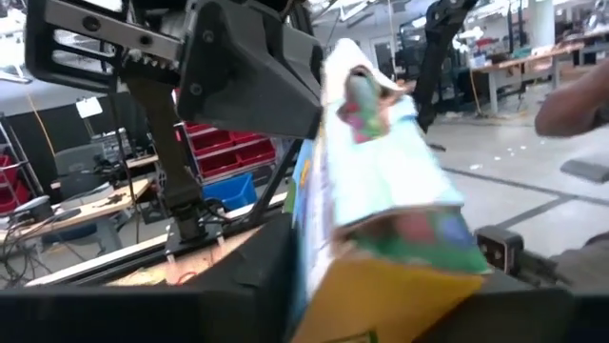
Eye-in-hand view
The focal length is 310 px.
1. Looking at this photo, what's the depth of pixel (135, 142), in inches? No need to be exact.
About 145 inches.
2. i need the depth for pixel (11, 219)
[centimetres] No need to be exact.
Depth: 167 centimetres.
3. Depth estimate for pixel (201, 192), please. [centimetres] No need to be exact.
About 66 centimetres.
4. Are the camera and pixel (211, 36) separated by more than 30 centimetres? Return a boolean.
False
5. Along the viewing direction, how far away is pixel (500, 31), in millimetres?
It's roughly 4793 millimetres from the lens.
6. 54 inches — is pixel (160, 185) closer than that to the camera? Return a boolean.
True
